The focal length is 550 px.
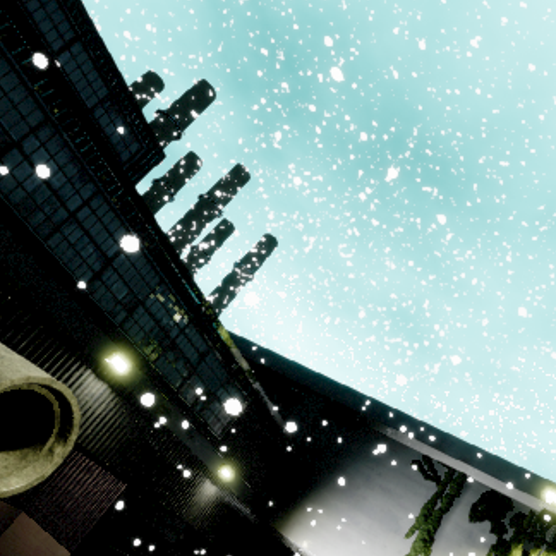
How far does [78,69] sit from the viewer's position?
13.3m

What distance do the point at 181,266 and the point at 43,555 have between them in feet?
24.3

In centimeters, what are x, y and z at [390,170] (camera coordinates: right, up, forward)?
(103, 91, 501)

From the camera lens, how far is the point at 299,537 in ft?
58.6

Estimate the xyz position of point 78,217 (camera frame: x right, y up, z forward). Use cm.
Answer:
(-352, 98, 1066)

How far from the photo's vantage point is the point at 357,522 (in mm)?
17570

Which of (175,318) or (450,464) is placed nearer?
(175,318)

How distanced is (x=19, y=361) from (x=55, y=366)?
6.57 meters

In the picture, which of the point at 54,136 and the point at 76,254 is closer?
the point at 54,136

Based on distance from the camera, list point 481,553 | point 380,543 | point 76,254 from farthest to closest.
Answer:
point 380,543
point 481,553
point 76,254

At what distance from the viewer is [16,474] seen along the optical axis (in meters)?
4.66

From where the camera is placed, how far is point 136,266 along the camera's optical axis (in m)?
11.9

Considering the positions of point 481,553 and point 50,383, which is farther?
point 481,553

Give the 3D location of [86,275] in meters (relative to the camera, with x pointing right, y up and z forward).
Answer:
(-3.57, -0.06, 11.07)

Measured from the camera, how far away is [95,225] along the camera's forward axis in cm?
1096

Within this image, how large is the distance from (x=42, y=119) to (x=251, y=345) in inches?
575

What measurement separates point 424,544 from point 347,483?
350 centimetres

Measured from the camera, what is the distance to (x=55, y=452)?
4.83 meters

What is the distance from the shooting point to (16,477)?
464 cm

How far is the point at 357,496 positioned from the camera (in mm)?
18186

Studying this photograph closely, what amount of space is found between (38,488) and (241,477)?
19.0 feet

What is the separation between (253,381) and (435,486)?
7622mm

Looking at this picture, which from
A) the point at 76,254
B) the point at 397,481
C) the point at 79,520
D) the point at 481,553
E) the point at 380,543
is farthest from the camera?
the point at 397,481
